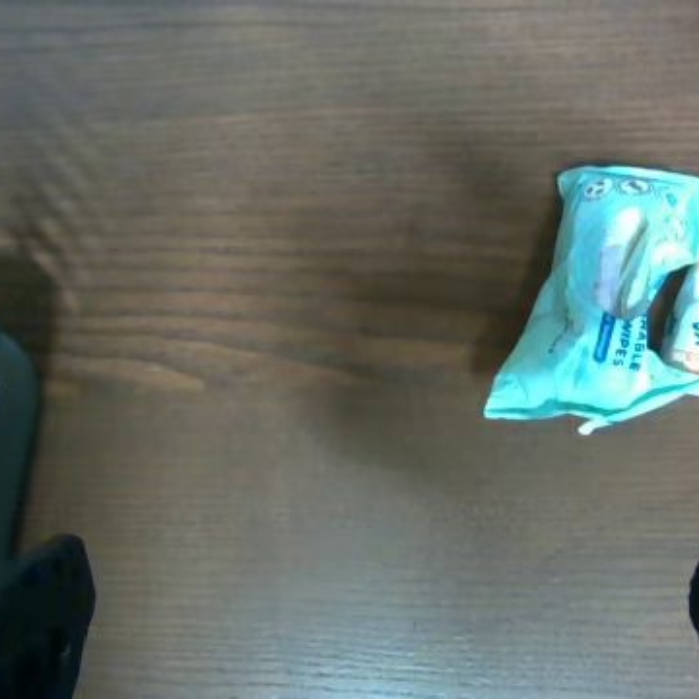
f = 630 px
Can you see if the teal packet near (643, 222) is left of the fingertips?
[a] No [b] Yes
a
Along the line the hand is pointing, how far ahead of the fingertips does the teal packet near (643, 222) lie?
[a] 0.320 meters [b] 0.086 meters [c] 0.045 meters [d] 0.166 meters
d
